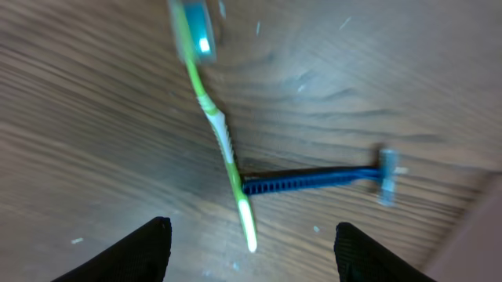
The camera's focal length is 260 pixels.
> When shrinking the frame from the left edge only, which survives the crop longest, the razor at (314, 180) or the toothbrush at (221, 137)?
the razor
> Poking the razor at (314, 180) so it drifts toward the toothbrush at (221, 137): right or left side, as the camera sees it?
right
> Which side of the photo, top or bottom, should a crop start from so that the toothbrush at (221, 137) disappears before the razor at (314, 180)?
top
